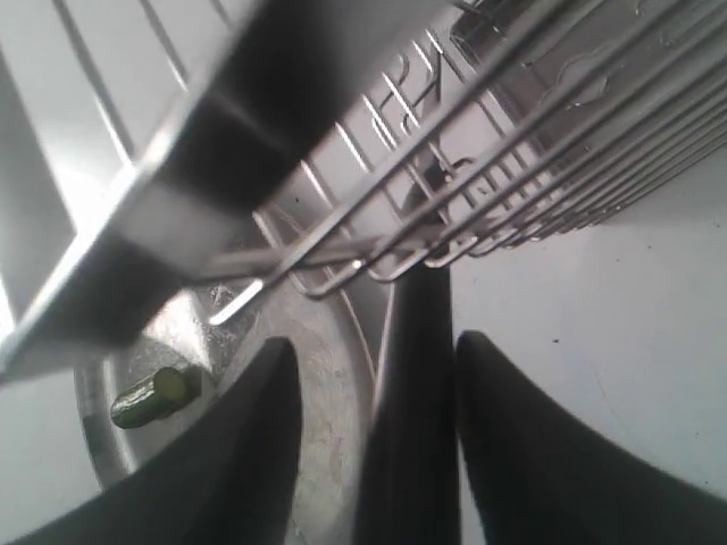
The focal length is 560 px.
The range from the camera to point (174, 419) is 35 cm.
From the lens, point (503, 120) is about 24 cm away.
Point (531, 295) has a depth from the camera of 23 cm.
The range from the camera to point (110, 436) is 39 cm.
